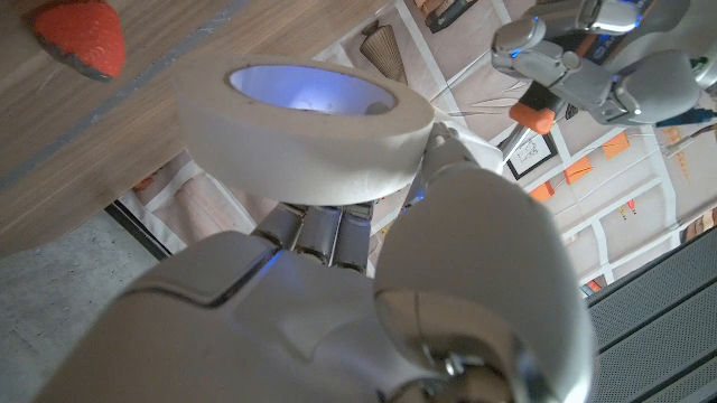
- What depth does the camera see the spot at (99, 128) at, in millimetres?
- 294mm.
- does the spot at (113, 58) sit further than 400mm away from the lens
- No
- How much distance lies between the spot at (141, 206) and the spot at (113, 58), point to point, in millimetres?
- Roughly 508mm in a straight line.
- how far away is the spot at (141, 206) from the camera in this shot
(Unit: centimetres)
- Roughly 56.3cm from the viewpoint.
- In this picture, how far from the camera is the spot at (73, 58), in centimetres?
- It's roughly 16.4cm from the lens.
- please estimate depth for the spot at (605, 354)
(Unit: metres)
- I'd estimate 1.157m.
